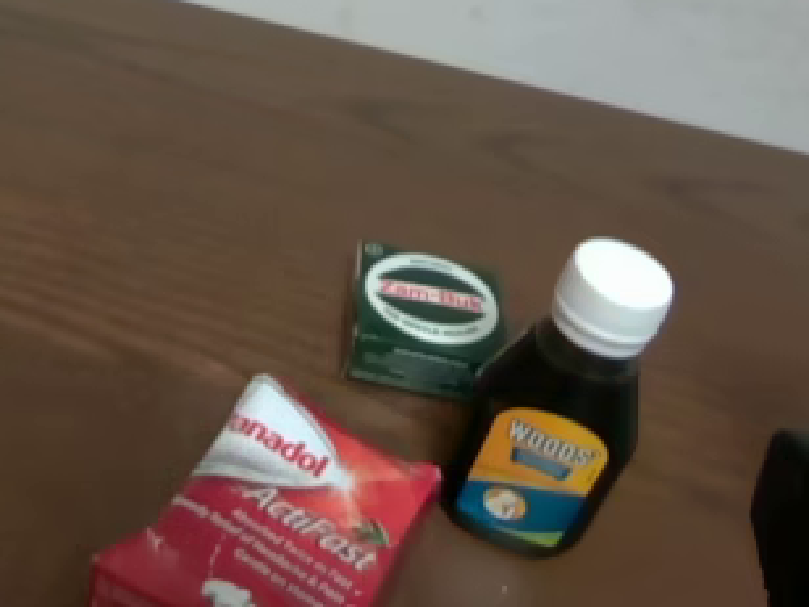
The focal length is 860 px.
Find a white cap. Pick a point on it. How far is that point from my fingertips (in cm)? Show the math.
Where the fingertips would meet: at (322, 480), depth ≈ 9.5 cm
White cap: at (615, 292), depth ≈ 23.2 cm
Ahead = object depth - fingertip depth = 23.2 - 9.5 = 13.7 cm
Right of the fingertips ≈ 7.8 cm
Down from the fingertips ≈ -0.3 cm
Total distance = sqrt(ahead^2 + right^2 + down^2) = sqrt(13.7^2 + 7.8^2 + (-0.3)^2) = 15.8 cm
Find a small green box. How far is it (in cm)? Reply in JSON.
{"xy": [426, 321], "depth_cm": 33.7}
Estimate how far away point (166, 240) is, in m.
0.391
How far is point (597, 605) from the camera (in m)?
0.276
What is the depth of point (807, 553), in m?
0.085
